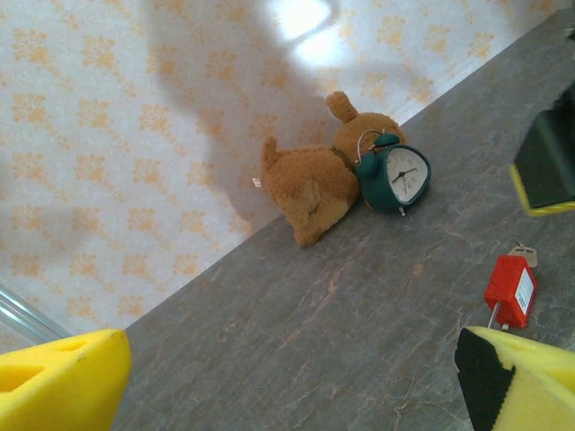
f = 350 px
Test item: indicate whether the padlock is located left or right of the gripper.
right
Distance from the jaw tips to the padlock along the approach axis?
15.4 centimeters
